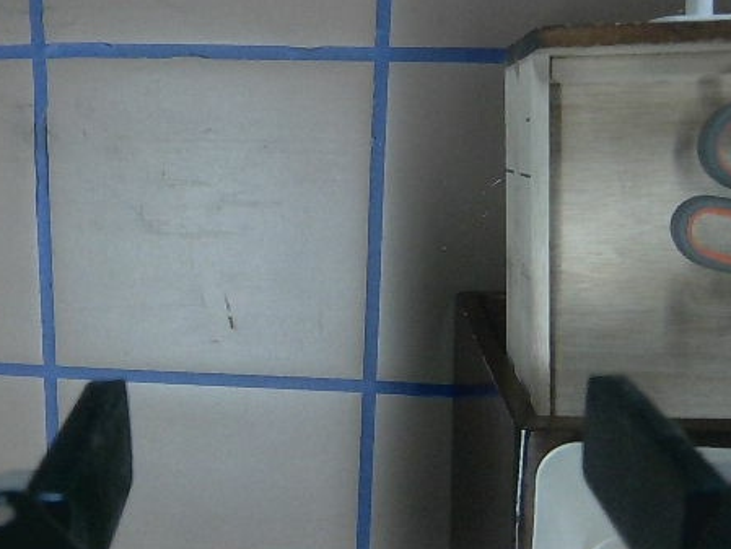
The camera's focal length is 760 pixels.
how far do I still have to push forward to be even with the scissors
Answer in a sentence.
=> The scissors is 24.0cm ahead.
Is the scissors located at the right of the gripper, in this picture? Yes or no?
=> Yes.
